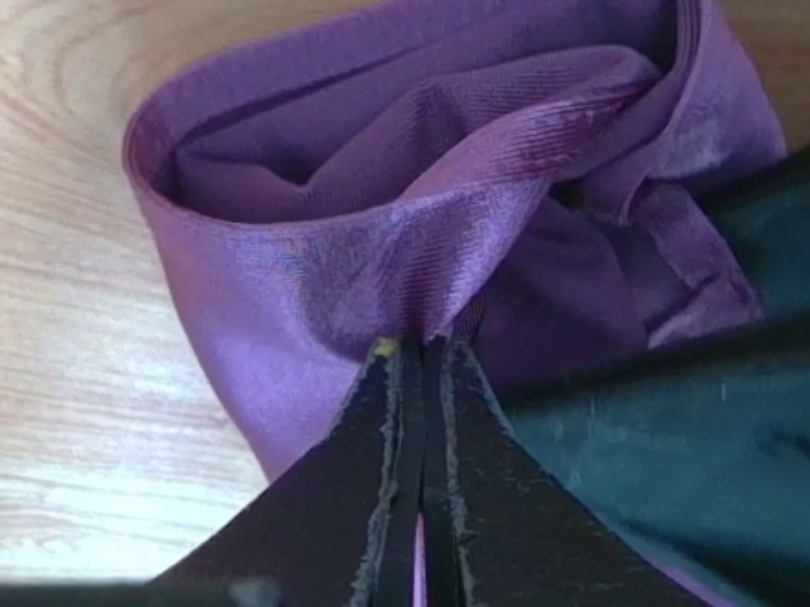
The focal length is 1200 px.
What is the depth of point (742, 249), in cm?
16.4
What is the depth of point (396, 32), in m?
0.153
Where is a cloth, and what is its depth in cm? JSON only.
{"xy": [416, 170], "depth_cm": 15.0}
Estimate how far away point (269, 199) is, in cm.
15.2
